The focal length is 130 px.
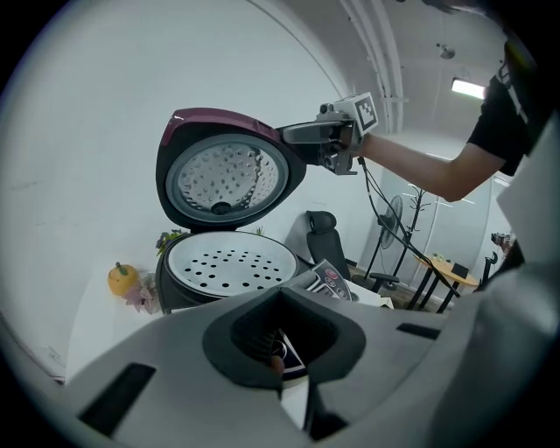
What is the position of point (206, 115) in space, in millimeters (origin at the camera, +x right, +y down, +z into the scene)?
(-86, -129, 119)

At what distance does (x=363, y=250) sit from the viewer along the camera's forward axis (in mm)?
2237

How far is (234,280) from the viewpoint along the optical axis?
22.3 cm

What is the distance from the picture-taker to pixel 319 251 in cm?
82.7

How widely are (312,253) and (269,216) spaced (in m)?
0.347

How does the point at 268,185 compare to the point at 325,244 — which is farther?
the point at 325,244

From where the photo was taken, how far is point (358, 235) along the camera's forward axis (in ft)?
6.826

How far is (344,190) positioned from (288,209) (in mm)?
926

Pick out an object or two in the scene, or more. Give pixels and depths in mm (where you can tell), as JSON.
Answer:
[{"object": "rice cooker", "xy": [171, 293]}, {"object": "small orange fruit ornament", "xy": [122, 279]}, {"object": "control panel", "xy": [333, 283], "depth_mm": 156}, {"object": "white tray", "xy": [233, 264], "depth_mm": 271}]

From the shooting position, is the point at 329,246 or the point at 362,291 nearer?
the point at 362,291

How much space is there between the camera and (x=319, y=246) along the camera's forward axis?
33.17 inches

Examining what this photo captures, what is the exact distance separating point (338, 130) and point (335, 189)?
110.0cm

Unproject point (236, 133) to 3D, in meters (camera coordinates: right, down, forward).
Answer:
(-0.055, -0.116, 0.145)

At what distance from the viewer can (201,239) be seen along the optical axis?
28.0 cm

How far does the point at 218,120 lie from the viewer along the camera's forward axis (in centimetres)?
12.3

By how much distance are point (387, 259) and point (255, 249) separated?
8.397ft

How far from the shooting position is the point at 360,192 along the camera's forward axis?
1887mm

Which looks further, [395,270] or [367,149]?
[395,270]
